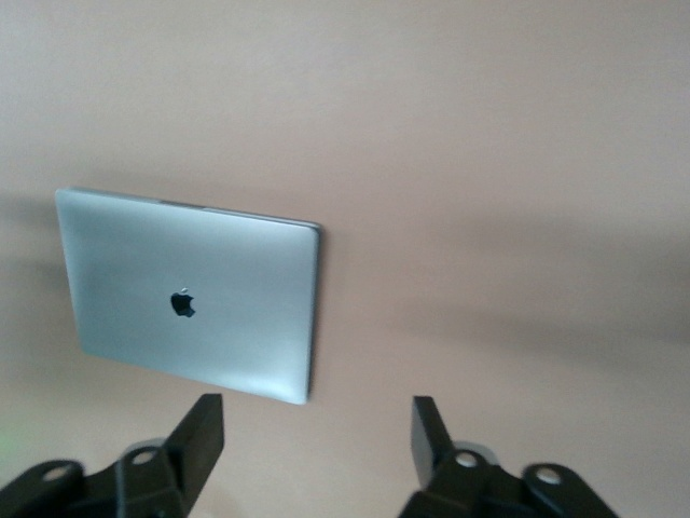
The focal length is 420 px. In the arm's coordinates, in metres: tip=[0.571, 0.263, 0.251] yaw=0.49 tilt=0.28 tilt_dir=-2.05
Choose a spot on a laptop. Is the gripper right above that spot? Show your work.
Laptop: pixel (199, 294)
Where the gripper would land: (395, 251)
Offset right in the picture ≈ -0.214 m
Offset up in the picture ≈ -0.057 m
Picture right, in the arm's axes = (cos(yaw), sin(yaw)) = (cos(0.49), sin(0.49)) = (0.882, 0.471)
Picture up, in the arm's axes = (-sin(yaw), cos(yaw)) = (-0.471, 0.882)
Move = offset right × picture right + offset up × picture up = -0.214 × (0.882, 0.471) + (-0.057) × (-0.471, 0.882) = (-0.162, -0.151) m
New position = tip + move = (0.571, 0.263) + (-0.162, -0.151) = (0.409, 0.112) m
Length of the move = √((-0.162)² + (-0.151)²) = 0.221 m
Lined up (within 0.02 m)? 0.221 ≥ 0.02, so no
